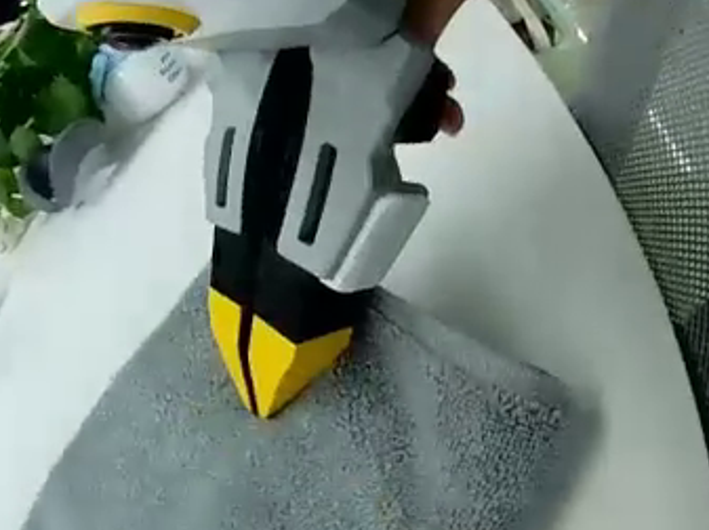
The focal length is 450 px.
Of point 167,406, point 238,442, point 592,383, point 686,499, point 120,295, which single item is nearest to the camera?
point 686,499

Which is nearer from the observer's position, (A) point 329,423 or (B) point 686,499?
(B) point 686,499

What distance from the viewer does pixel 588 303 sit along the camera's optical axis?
144 millimetres

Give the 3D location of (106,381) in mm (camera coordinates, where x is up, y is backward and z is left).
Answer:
(-61, -230, 150)

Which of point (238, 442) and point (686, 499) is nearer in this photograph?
point (686, 499)

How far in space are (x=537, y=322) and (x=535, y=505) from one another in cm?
6.5

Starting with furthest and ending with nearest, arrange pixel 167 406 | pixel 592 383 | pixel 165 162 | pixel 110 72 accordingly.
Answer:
pixel 110 72, pixel 165 162, pixel 167 406, pixel 592 383

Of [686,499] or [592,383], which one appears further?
[592,383]

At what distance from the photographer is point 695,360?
12.1 centimetres

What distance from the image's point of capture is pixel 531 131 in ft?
0.72

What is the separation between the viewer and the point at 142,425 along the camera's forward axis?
0.17 metres

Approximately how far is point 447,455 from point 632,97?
0.19 meters

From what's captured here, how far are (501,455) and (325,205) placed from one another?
0.09 meters

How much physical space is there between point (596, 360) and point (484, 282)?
5.4cm

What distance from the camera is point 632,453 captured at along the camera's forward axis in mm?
105

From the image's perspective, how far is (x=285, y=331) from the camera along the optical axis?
0.422 feet

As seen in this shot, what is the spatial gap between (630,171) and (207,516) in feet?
0.77

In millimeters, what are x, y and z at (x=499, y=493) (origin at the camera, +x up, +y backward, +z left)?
(-63, -109, -41)

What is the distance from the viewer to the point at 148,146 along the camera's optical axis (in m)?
0.48

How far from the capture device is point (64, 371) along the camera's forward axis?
262mm

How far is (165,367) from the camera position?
187mm

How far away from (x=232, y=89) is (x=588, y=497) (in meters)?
0.17

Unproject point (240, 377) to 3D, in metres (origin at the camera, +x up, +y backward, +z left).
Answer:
(-0.038, -0.151, 0.041)
